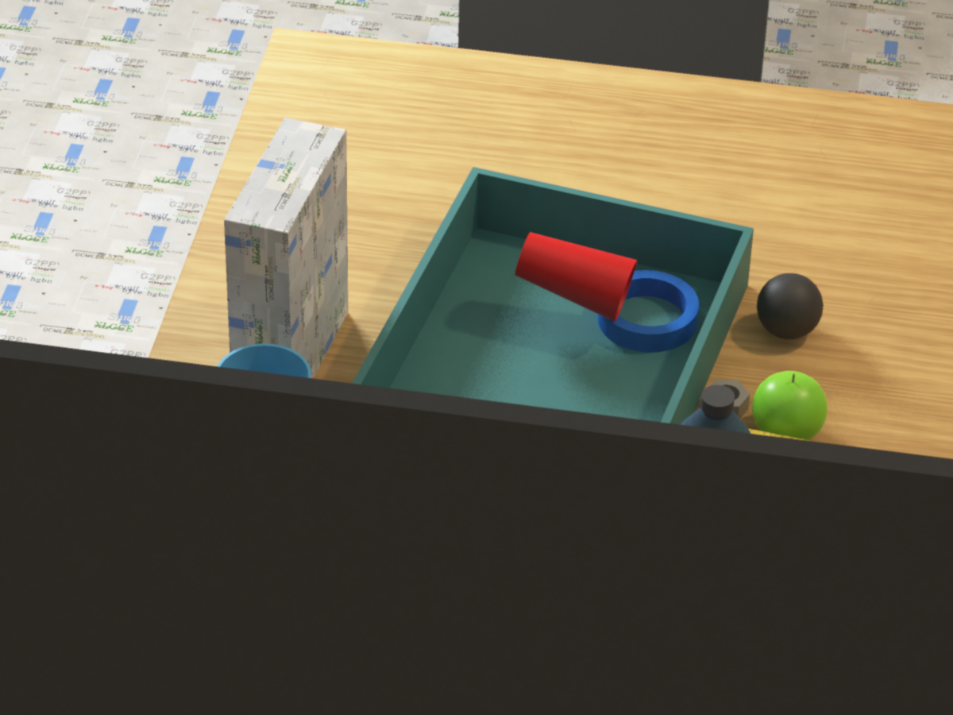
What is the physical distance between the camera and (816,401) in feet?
9.517

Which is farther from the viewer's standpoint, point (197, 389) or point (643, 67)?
point (643, 67)

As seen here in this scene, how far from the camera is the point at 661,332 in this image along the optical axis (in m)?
3.019

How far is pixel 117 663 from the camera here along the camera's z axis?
247.4 centimetres

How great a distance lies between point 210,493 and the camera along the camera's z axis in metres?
2.331

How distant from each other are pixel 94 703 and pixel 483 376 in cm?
64.3

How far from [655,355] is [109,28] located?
2099 mm

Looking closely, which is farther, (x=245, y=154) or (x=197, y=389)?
(x=245, y=154)

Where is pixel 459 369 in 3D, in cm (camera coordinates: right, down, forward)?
(-1.7, 1.2, 300.7)

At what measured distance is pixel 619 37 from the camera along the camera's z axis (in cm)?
465.9

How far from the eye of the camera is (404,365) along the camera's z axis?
9.877ft

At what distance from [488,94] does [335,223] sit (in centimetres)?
46.3

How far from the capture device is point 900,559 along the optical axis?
2256mm

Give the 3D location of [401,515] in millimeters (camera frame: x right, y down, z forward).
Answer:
(-57, 121, 2313)

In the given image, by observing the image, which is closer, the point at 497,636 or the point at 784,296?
the point at 497,636

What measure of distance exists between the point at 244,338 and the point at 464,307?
0.277m

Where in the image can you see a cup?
[577,273]

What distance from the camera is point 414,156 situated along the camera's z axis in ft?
10.747
